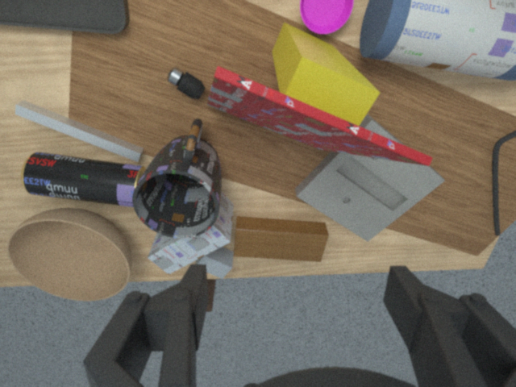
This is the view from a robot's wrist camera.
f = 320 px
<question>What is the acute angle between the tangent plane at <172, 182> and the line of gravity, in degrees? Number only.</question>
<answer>10</answer>
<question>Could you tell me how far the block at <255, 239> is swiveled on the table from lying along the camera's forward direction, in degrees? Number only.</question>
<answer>84</answer>
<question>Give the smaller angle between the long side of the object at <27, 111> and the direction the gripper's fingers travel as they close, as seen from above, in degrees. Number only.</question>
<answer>26</answer>
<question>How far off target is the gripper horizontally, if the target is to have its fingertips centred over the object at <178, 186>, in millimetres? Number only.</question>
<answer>141</answer>
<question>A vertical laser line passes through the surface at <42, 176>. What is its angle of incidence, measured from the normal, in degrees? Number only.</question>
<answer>29</answer>
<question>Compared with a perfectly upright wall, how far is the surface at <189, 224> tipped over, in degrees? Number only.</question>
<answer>1</answer>
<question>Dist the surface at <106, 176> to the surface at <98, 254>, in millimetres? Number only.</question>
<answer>183</answer>
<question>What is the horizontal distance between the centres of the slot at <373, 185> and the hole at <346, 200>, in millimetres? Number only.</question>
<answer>39</answer>
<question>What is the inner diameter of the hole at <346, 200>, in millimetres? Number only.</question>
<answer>10</answer>
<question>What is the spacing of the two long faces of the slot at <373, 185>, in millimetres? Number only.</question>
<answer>26</answer>
